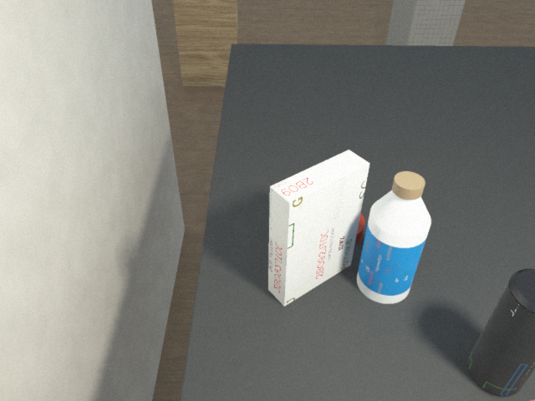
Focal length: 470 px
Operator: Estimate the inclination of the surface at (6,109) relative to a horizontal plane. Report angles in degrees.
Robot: Approximately 90°
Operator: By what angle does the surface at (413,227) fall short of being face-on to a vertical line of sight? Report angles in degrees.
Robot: Approximately 59°
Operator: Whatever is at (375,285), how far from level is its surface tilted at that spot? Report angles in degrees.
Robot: Approximately 90°
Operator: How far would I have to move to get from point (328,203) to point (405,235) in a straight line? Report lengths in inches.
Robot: Approximately 3 inches
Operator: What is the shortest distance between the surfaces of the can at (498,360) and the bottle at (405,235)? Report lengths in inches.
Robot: Approximately 4 inches
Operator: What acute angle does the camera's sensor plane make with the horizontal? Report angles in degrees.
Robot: Approximately 49°
